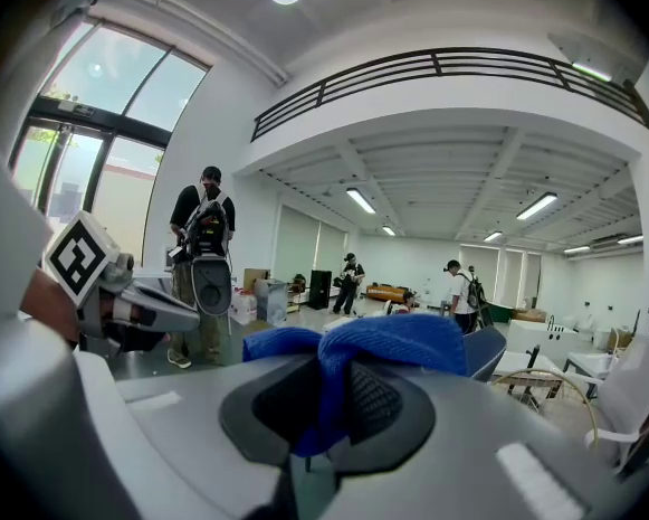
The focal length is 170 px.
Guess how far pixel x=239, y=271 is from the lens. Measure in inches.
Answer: 116.6 inches
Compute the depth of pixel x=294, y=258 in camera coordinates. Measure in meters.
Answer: 4.307 meters
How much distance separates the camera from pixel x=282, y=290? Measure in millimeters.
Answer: 3170 millimeters
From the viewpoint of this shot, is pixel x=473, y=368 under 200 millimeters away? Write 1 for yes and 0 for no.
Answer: 0
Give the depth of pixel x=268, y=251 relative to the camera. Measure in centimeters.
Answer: 348.9 centimeters
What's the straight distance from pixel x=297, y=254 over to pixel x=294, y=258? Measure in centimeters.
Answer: 16.7 centimeters
